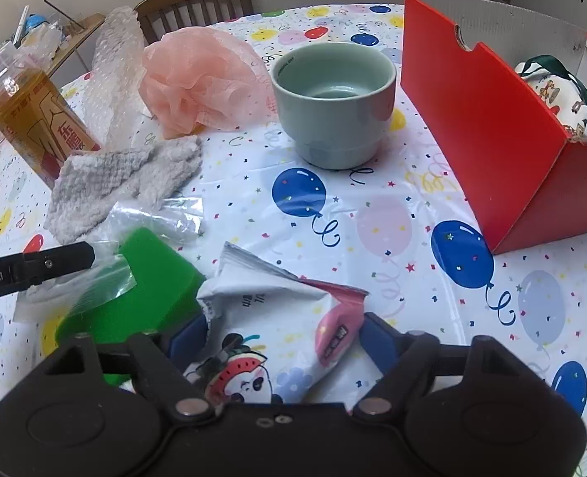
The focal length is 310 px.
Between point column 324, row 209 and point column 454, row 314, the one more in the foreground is point column 454, row 314.
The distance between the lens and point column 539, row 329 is 14.5 centimetres.
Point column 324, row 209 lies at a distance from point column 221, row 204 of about 7.6 centimetres.
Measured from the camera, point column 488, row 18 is 19.8 centimetres away.
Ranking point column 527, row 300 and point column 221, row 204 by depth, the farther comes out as point column 221, row 204.
